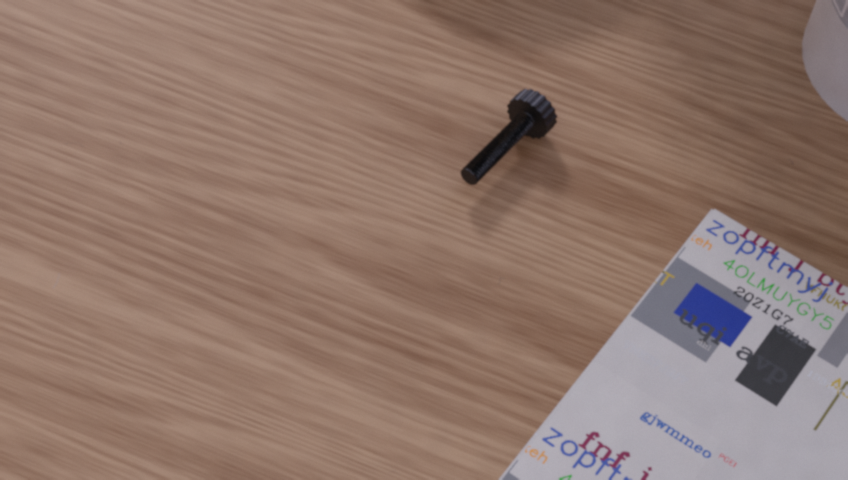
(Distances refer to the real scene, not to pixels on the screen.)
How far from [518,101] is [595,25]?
0.069 m

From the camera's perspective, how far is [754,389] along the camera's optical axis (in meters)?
0.629

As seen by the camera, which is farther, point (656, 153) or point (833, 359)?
point (656, 153)

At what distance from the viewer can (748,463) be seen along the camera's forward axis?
24.09 inches

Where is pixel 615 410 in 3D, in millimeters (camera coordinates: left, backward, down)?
(-66, -619, 58)

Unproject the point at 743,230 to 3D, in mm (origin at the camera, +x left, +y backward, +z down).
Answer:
(-118, -669, -4)

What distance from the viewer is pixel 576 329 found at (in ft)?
2.151

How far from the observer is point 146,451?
2.005 ft

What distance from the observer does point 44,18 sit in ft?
2.358

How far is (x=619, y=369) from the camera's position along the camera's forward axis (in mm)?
629

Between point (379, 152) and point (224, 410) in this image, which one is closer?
point (224, 410)

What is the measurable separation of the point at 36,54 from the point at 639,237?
24.5 cm

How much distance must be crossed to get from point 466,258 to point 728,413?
0.114 m

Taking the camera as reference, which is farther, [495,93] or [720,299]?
[495,93]

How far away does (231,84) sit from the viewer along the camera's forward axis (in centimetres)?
70.8

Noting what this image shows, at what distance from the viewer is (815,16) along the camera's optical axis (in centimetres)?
73.0

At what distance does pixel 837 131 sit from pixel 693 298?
11.9 cm
